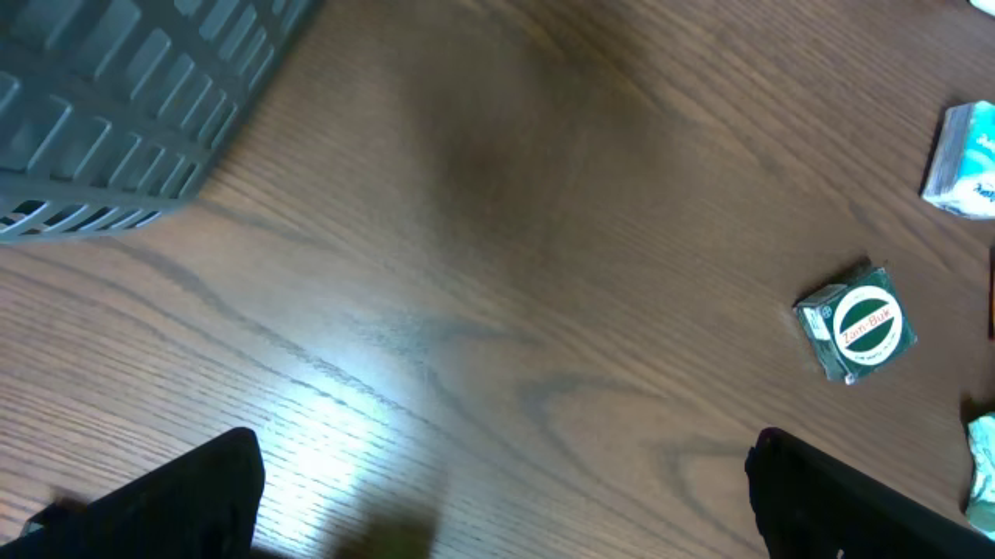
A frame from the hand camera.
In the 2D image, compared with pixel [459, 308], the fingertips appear lower.
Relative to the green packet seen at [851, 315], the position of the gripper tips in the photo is lower.
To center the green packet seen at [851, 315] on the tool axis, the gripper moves 24.5 cm right and 10.4 cm down.
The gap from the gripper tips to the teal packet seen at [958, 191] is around 43.1 cm.
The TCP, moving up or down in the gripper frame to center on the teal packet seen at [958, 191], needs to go 2.8 cm down.
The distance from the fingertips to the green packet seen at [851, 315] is 35.4 cm.
